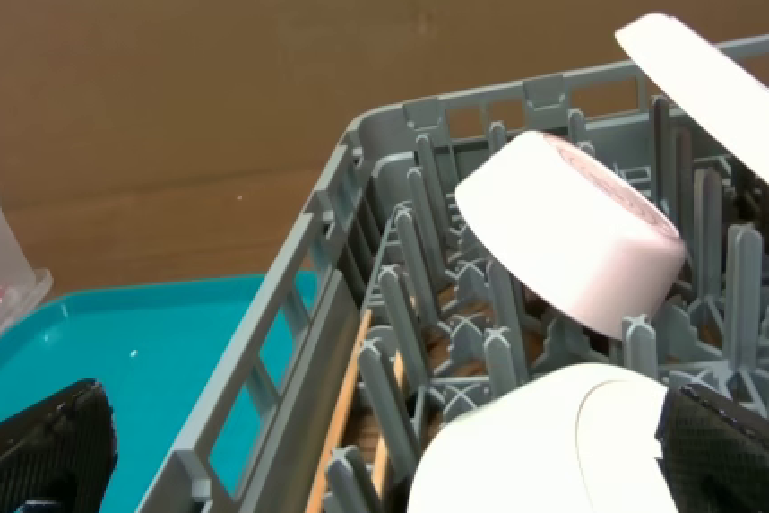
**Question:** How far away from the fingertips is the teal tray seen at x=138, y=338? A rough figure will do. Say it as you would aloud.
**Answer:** Forty-one centimetres.

